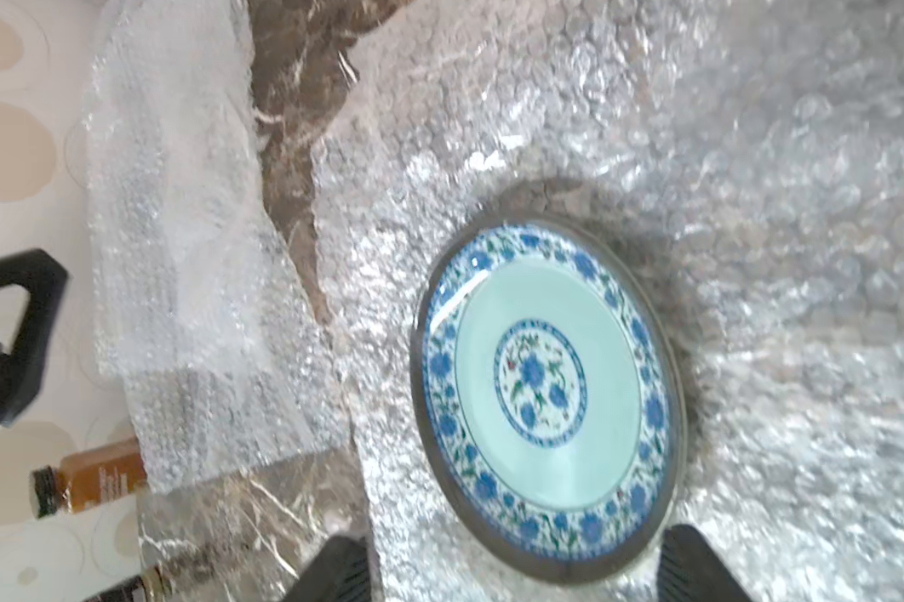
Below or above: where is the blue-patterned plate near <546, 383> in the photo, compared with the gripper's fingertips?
above
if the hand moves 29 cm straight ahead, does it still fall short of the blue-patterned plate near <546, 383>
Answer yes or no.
no
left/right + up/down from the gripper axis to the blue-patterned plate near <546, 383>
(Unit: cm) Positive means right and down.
[+1.4, +8.8]
